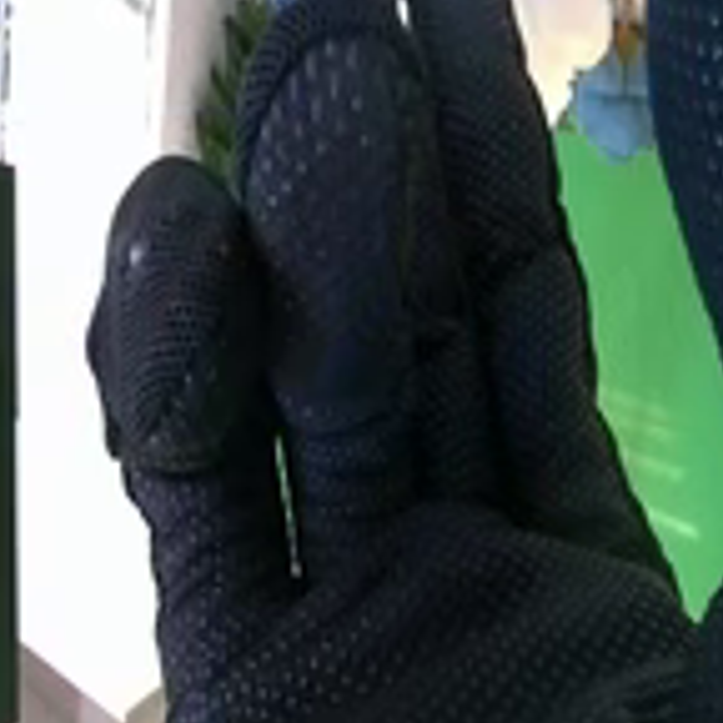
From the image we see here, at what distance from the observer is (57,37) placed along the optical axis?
2988mm

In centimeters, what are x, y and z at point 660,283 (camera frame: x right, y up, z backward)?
(39.0, 5.7, -71.7)

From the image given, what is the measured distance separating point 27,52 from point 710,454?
3375mm

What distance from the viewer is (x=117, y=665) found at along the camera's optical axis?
313.5 centimetres

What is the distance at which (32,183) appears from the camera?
121.35 inches

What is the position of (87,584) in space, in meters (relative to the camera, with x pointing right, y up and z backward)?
(-1.479, -0.680, -3.158)

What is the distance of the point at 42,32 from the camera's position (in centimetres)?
301.9

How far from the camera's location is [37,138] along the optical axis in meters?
3.055

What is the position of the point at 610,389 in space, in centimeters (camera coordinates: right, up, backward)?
(33.5, -2.1, -74.7)

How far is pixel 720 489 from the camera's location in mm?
683

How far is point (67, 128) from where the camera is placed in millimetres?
2995

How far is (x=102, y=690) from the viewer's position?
316.8 centimetres

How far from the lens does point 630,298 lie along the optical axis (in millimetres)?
734
